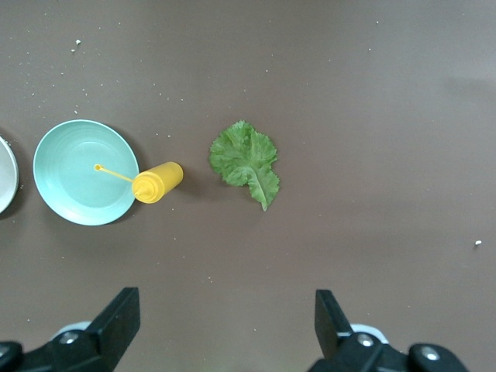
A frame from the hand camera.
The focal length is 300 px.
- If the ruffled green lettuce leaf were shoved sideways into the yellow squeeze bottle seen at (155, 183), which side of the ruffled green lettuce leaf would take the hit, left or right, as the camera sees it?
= left
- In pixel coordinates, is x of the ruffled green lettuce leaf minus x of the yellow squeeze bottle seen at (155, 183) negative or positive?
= positive
